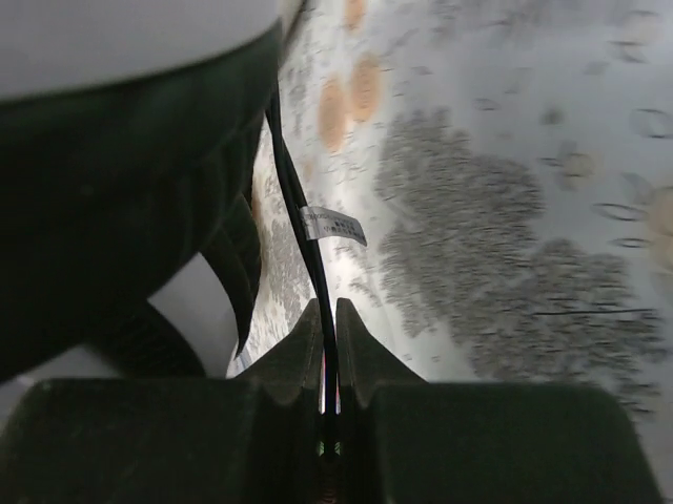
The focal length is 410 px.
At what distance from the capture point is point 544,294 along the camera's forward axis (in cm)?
10.8

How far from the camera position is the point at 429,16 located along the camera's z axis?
0.458 feet

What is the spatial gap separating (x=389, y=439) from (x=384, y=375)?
51 mm

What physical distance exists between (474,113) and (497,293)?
2.16 inches

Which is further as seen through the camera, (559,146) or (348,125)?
(348,125)

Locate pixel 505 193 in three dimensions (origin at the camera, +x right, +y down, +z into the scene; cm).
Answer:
(4.8, -1.8, 11.7)

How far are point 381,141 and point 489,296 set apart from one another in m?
0.086

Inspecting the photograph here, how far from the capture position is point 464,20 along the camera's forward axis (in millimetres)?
125

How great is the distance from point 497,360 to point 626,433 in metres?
0.101

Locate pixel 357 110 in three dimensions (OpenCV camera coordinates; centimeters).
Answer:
(1.0, -7.0, 19.7)

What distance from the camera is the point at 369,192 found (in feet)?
0.639

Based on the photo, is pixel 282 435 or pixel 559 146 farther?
pixel 559 146

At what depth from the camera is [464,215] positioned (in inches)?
5.30

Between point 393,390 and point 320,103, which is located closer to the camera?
point 393,390

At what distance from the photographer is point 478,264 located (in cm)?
13.1

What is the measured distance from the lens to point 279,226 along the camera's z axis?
0.357 m

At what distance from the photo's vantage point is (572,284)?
0.329 ft
